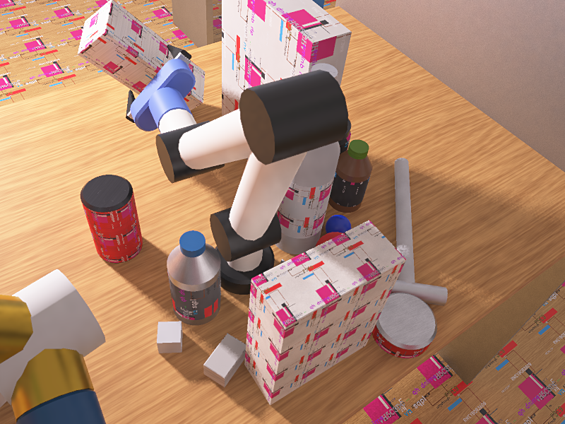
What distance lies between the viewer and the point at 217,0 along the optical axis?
2730 mm

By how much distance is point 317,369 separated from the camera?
0.644 m

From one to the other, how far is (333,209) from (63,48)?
1971mm

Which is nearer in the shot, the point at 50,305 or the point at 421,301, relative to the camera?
the point at 50,305

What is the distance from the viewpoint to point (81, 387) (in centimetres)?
46.1

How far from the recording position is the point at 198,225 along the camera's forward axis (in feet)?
2.644

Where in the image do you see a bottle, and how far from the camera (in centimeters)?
(195, 279), 61.8 centimeters

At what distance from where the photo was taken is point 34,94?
2.118 meters

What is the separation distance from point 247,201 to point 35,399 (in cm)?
27.3

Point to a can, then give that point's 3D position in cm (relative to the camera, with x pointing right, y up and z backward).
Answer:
(112, 218), at (-21.9, -0.8, -66.9)

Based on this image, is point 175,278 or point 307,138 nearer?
point 307,138

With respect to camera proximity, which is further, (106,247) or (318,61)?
(106,247)

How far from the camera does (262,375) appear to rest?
0.614 metres

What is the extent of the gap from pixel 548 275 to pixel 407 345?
57.9cm

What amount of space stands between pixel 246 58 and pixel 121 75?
8.85 inches

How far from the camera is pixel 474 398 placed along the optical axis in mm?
1457

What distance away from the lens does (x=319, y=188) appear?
2.226 ft

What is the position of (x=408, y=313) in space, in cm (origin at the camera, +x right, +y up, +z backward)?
(16.9, -13.6, -69.8)

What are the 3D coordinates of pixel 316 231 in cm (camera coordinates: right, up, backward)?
(5.0, -2.8, -76.0)

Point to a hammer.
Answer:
[407, 243]
